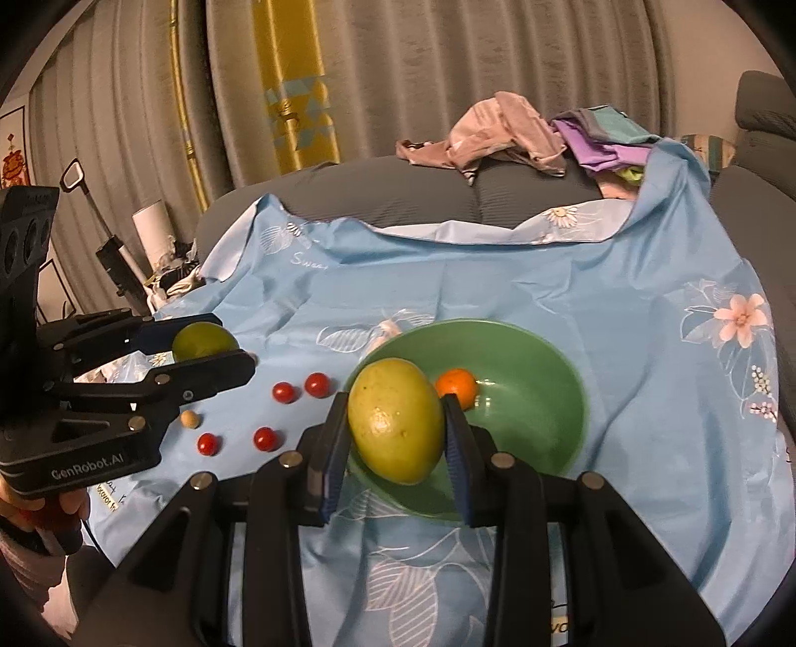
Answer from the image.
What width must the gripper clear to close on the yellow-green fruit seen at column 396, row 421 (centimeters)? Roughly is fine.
approx. 3 cm

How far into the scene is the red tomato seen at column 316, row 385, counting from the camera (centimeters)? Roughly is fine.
approx. 35 cm

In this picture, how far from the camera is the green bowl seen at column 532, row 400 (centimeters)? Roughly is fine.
approx. 29 cm

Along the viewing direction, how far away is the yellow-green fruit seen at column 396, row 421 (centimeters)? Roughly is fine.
approx. 9 cm

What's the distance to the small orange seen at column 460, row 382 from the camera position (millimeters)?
approx. 295 mm

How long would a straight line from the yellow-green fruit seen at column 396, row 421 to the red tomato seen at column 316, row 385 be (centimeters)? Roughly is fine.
approx. 27 cm

